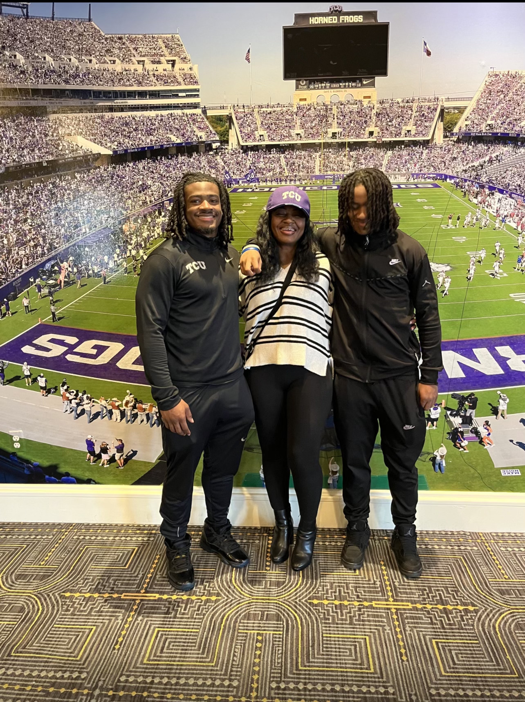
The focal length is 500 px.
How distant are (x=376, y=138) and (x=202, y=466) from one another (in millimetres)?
1875

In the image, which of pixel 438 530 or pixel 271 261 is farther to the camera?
pixel 438 530

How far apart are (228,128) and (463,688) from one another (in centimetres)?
260

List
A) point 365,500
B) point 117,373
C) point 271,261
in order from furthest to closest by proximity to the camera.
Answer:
point 117,373
point 365,500
point 271,261

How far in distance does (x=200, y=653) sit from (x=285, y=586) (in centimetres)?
46

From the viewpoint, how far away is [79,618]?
2.06 m

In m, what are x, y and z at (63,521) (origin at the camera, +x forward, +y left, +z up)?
(2.68, 1.07, -0.92)

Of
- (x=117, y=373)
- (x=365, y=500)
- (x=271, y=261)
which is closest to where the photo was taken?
(x=271, y=261)

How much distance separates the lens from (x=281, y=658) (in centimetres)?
184

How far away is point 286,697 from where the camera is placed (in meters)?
1.69

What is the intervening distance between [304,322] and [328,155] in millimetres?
1018

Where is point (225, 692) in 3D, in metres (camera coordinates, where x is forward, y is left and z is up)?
(1.71, 0.13, -1.17)

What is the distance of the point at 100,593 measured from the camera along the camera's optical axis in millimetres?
2184

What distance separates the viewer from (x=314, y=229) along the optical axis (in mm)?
2188

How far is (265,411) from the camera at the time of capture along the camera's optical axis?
6.75 feet

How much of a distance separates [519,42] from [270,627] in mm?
2774

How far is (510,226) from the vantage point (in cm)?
251

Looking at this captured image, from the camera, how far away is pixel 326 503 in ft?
8.29

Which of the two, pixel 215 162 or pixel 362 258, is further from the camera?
pixel 215 162

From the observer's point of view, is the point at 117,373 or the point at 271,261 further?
the point at 117,373

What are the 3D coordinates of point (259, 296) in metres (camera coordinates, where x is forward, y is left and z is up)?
(1.94, 0.01, 0.21)

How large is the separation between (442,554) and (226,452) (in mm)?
1152

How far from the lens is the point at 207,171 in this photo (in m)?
2.57
